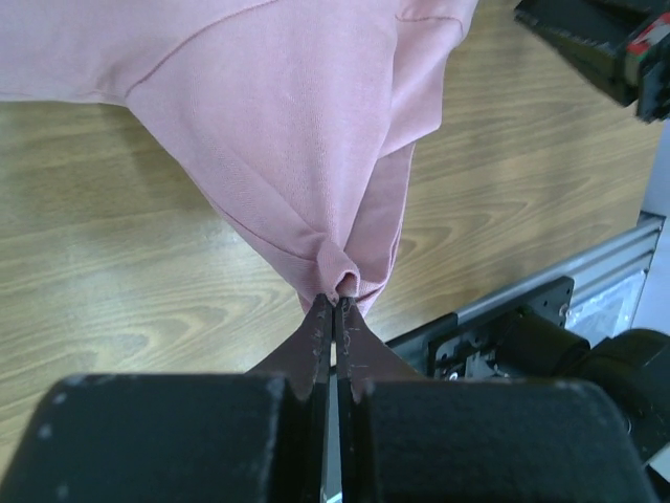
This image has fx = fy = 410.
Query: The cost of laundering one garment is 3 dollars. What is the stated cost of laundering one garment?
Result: 3 dollars.
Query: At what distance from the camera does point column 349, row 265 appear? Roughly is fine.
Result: 14cm
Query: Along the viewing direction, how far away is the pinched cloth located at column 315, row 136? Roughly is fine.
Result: 18cm
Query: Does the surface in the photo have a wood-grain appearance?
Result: Yes, the surface has a wood-grain appearance.
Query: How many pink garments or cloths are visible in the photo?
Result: One.
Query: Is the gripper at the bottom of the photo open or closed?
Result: The gripper is closed, with its tips pinched together.
